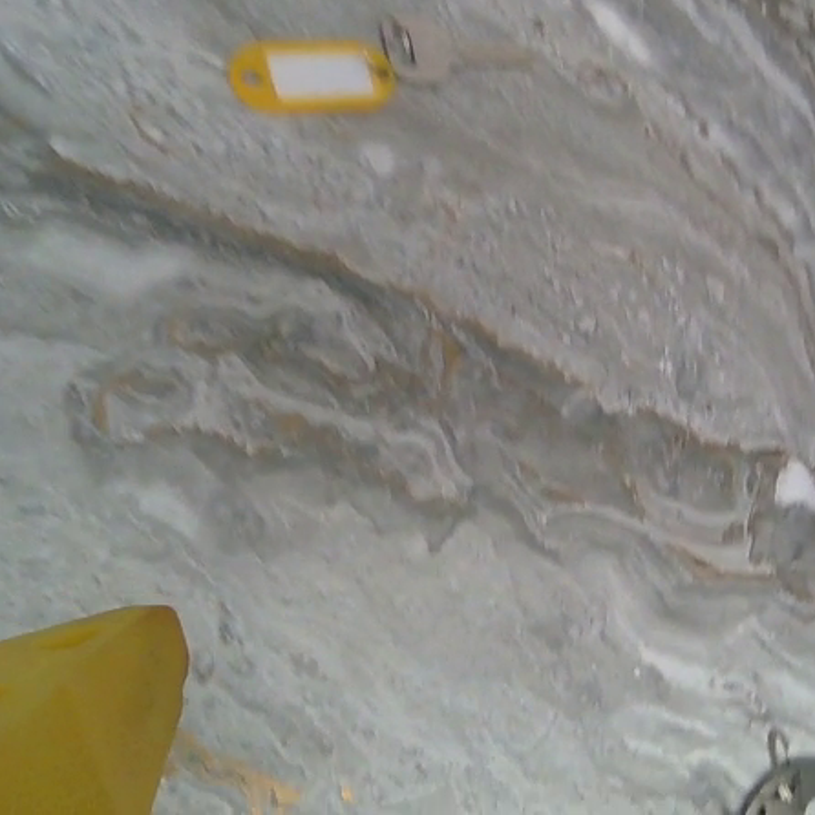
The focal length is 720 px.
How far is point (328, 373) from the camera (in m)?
0.197
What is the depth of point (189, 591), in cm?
17.2
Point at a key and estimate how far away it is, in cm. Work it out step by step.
Pixel: (423, 52)
Edge pixels: (382, 47), (532, 59)
Apparent size = √((532 − 382)² + (59 − 47)²) = 150 px
Physical size ≈ 5.3 cm
Distance = focal length × physical size / apparent size = 720 × 5.3 / 150 = 25.4 cm
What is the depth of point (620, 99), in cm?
26.0
